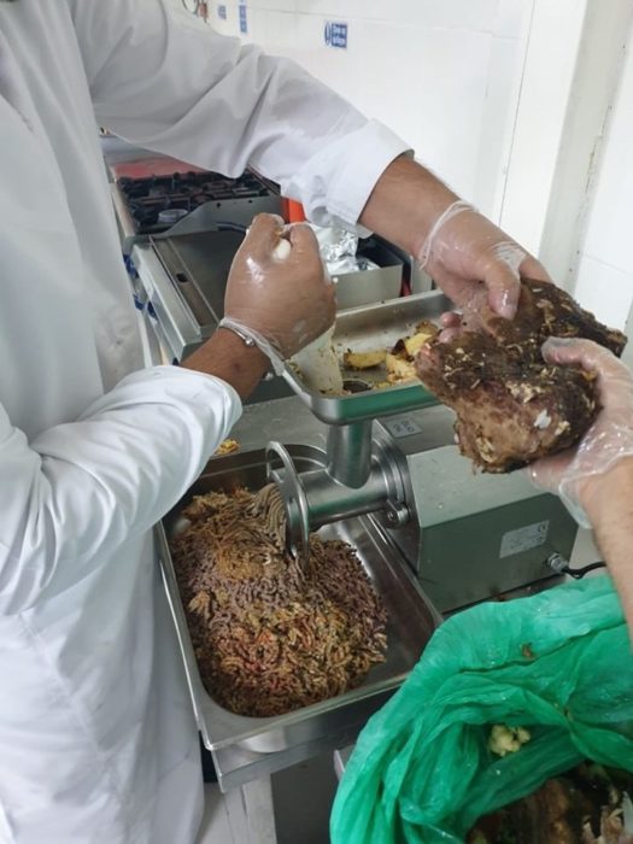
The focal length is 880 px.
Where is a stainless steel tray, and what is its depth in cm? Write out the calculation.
Pixel: (377, 568)
Edges: (288, 447), (320, 737)
Apparent span = √((320 - 288)² + (737 - 447)²) = 292 px
True span ≈ 31.1 cm
Distance = focal length × true span / apparent span = 880 × 31.1 / 292 = 93.7 cm
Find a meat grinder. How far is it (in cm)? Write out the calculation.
Pixel: (416, 476)
Edges: (288, 365), (520, 587)
Apparent span = √((520 - 288)² + (587 - 365)²) = 321 px
True span ≈ 33.8 cm
Distance = focal length × true span / apparent span = 880 × 33.8 / 321 = 92.7 cm
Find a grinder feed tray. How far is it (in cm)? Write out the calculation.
Pixel: (371, 339)
Edges: (324, 421), (432, 291)
Apparent span = √((432 - 324)² + (421 - 291)²) = 169 px
True span ≈ 20.8 cm
Distance = focal length × true span / apparent span = 880 × 20.8 / 169 = 108.3 cm
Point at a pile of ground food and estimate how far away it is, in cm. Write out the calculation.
Pixel: (273, 607)
Edges: (191, 505), (340, 693)
Apparent span = √((340 - 191)² + (693 - 505)²) = 240 px
True span ≈ 25.7 cm
Distance = focal length × true span / apparent span = 880 × 25.7 / 240 = 94.2 cm
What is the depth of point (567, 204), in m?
1.047
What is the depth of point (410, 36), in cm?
134.3
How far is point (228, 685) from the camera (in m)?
0.883
